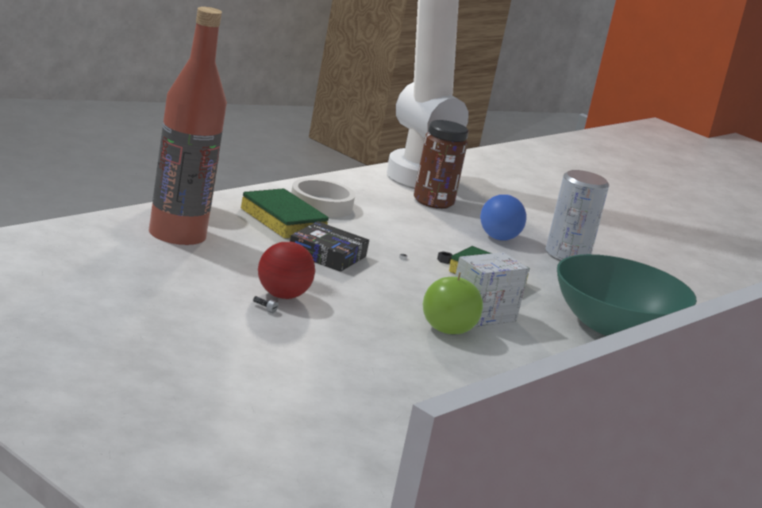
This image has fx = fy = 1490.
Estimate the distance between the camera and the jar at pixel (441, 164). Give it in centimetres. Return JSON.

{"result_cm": 221}

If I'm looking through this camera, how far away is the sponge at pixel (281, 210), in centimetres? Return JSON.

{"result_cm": 203}

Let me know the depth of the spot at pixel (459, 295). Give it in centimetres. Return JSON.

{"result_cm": 179}

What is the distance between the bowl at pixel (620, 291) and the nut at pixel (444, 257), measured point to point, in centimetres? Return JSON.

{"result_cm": 24}

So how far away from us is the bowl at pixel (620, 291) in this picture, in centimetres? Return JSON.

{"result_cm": 200}

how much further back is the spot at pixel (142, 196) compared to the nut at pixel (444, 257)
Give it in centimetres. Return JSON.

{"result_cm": 222}

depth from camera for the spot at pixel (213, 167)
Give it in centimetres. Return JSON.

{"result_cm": 191}

